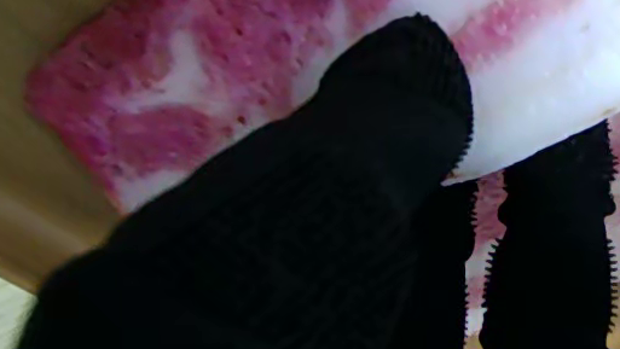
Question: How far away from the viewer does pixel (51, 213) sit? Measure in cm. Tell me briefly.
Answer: It's about 17 centimeters away.

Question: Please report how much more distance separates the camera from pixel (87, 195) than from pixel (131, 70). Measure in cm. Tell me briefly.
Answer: 3 centimeters farther.

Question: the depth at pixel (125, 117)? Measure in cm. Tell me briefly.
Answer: Its depth is about 14 centimeters.

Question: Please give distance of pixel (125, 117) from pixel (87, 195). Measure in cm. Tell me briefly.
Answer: Around 3 centimeters, point to point.

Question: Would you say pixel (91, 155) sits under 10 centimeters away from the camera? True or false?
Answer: False

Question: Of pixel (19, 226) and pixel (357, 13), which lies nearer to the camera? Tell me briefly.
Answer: pixel (357, 13)

